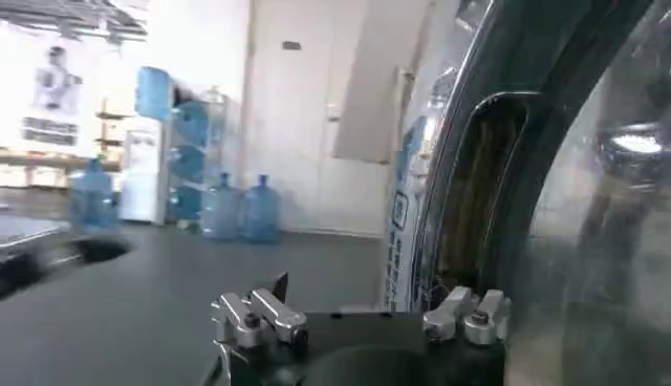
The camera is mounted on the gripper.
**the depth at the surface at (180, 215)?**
204.4 cm

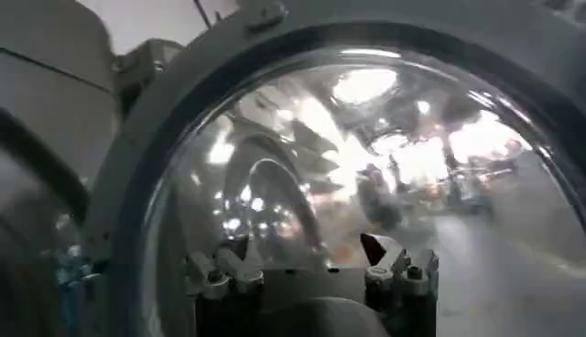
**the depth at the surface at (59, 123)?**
39.5 cm

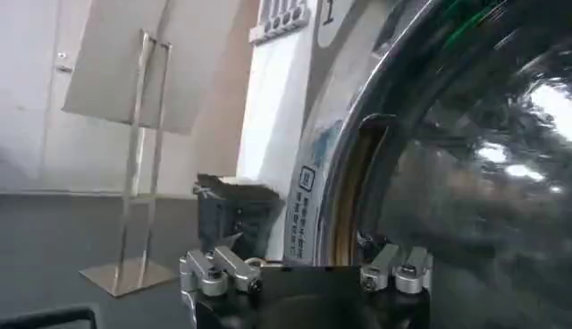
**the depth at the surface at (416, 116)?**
26.1 cm

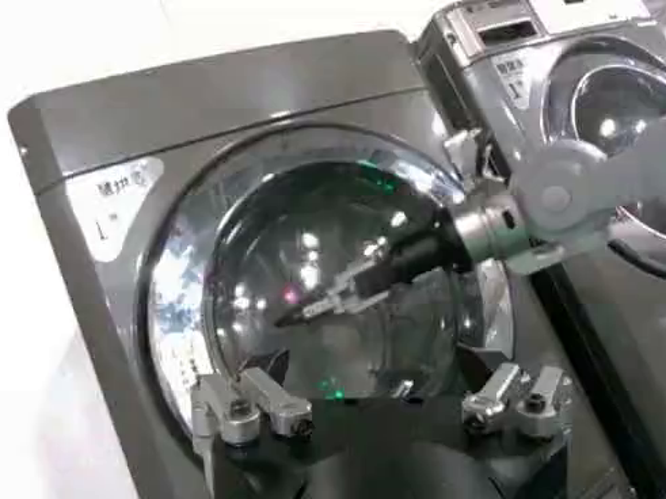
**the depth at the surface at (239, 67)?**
76.6 cm

